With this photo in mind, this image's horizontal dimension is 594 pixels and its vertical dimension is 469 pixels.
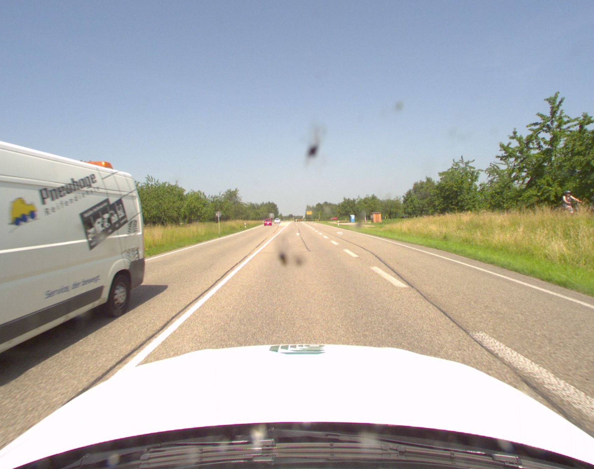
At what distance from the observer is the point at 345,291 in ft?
23.7

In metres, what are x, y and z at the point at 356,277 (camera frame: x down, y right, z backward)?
(1.08, 1.53, -8.82)

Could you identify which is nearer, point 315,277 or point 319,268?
point 315,277

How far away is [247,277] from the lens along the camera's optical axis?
9146mm

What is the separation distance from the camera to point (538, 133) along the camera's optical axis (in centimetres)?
2382

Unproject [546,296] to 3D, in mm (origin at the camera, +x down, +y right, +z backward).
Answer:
(1094, 4500, -6260)

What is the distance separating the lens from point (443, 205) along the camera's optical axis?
4180cm

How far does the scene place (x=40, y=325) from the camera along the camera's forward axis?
376cm

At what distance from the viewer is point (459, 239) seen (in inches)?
724

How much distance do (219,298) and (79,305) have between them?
2704mm

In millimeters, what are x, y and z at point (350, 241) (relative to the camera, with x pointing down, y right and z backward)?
(401, 3398, -21931)

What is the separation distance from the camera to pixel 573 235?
1119 centimetres

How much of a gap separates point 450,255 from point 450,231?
624 centimetres

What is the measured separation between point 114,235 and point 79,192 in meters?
0.99

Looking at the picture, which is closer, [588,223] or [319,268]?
[319,268]

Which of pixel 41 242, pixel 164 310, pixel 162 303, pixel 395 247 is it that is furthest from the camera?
pixel 395 247

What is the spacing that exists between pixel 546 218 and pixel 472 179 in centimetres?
2935

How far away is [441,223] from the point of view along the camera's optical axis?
2347 cm

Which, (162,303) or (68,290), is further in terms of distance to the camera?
(162,303)

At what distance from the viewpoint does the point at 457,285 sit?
744 cm

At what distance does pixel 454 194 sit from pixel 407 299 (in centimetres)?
3824

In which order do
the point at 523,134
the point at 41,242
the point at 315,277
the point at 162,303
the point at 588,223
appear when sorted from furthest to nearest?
1. the point at 523,134
2. the point at 588,223
3. the point at 315,277
4. the point at 162,303
5. the point at 41,242

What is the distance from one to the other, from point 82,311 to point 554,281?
8868 millimetres
